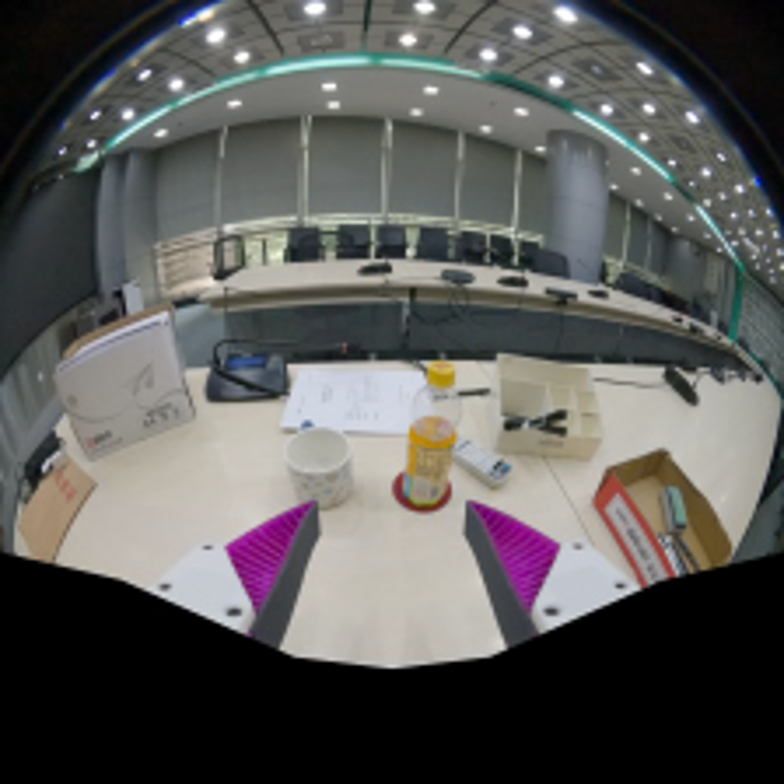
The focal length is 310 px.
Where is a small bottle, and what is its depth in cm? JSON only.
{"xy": [435, 407], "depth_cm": 33.1}
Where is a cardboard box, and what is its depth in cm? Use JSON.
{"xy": [628, 498], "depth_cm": 32.7}
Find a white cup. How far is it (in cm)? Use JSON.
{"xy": [316, 460], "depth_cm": 46.3}
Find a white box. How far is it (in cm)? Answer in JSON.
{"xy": [526, 386], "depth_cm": 55.2}
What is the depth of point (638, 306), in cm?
211.9
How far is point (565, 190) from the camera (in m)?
3.047
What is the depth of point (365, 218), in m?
4.551
